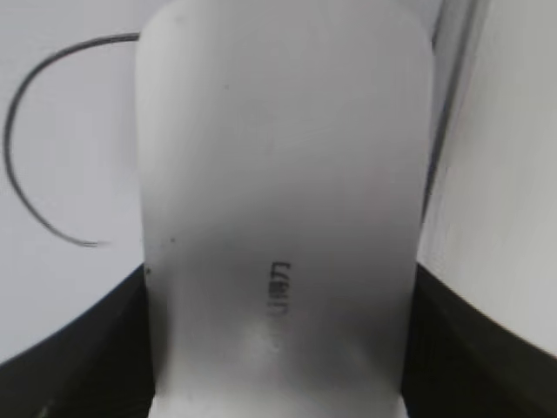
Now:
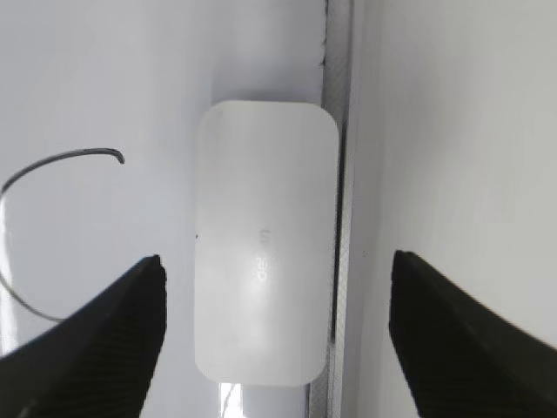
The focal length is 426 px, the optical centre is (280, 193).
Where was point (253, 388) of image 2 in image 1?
hidden
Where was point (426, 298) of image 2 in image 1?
on the gripper
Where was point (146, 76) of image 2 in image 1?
out of view
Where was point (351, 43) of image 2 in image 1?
out of view
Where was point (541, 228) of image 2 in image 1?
out of view
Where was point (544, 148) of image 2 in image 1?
out of view
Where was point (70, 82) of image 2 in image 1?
out of view
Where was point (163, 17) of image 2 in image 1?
out of view
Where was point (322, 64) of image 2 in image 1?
out of view
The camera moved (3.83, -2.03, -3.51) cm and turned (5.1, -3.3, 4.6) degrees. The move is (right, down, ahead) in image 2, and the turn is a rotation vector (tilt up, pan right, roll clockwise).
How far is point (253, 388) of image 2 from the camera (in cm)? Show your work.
In image 1: hidden, so can't triangulate
Depth by eye: about 23.0 cm
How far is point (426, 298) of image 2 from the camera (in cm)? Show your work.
In image 1: it moves with the camera, so can't triangulate
Depth by eye: about 9.6 cm
